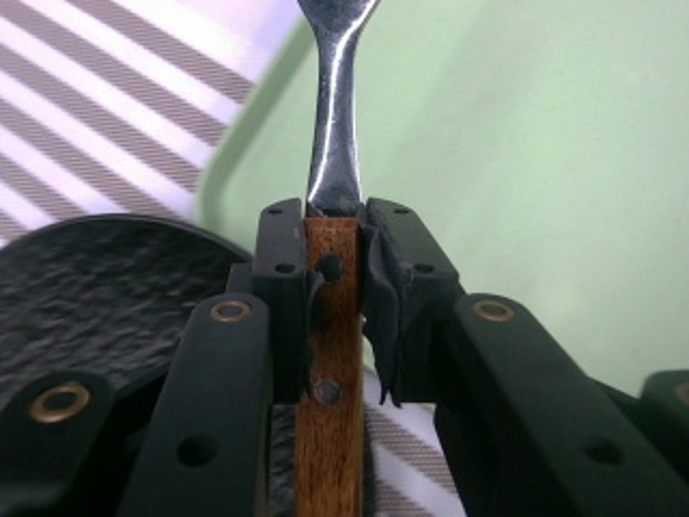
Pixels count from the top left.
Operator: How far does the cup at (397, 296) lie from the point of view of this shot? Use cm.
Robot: not in the image
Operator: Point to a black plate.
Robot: (48, 324)
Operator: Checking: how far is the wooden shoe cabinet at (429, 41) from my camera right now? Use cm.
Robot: not in frame
